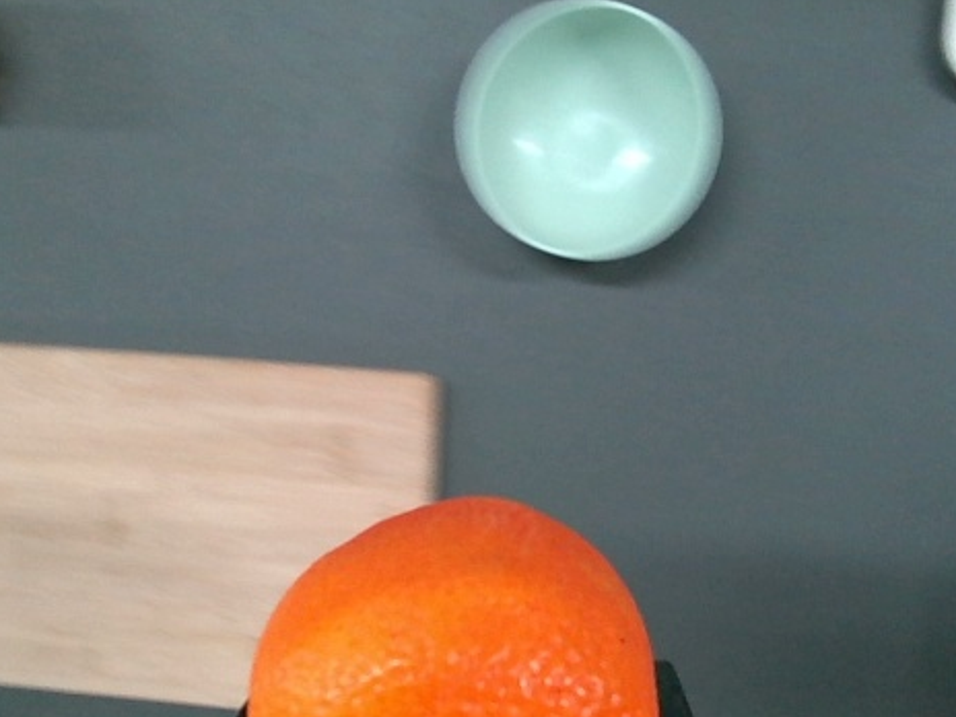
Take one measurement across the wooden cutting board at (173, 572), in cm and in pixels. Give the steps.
Real size: about 24.1 cm
Endpoints: (165, 700), (189, 357)
Apparent size = sqrt((189 - 165)^2 + (700 - 357)^2) = 344 px
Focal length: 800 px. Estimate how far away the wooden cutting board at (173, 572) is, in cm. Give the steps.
Distance = focal length * real size / apparent size = 800 * 24.1 / 344 = 56.0 cm
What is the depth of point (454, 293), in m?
0.505
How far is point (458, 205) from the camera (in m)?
0.496
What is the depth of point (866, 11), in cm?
46.2
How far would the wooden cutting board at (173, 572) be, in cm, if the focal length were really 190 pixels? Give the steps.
Distance = focal length * real size / apparent size = 190 * 24.1 / 344 = 13.3 cm
